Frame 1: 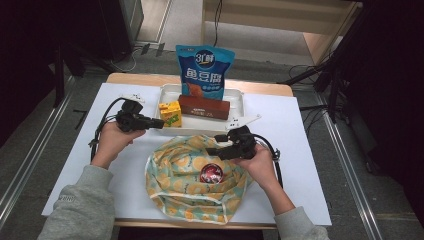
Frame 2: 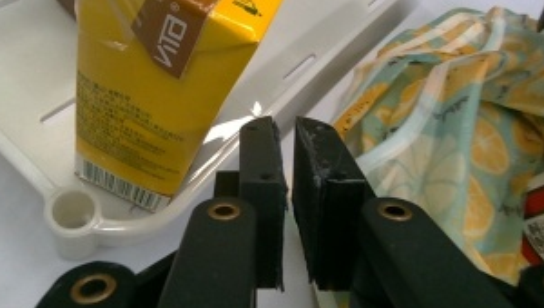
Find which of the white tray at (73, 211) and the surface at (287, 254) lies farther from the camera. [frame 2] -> The surface at (287, 254), I'd say.
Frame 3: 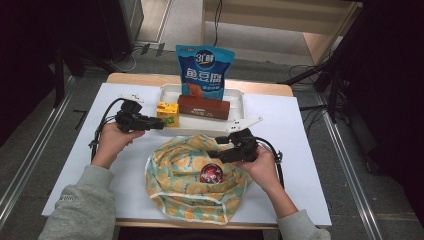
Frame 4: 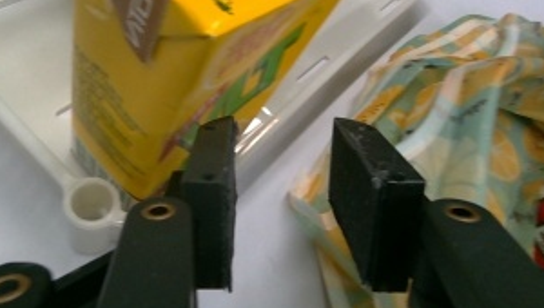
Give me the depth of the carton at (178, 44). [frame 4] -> That's 0.077 metres.
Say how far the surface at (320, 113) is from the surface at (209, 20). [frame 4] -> Roughly 0.159 metres in a straight line.
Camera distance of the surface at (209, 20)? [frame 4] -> Its depth is about 0.073 metres.
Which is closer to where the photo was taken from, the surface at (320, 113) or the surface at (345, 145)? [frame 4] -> It looks like the surface at (345, 145) is nearer.
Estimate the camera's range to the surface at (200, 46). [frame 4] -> 0.076 metres or so.
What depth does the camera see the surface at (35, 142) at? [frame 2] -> Maybe 0.156 metres.
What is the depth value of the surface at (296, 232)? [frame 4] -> Around 0.186 metres.
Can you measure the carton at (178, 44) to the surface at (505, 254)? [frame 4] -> Around 0.068 metres, point to point.
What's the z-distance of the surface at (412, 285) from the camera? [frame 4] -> About 0.080 metres from the camera.
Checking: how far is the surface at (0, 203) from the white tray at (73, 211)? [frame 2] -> About 0.047 metres, straight-line.
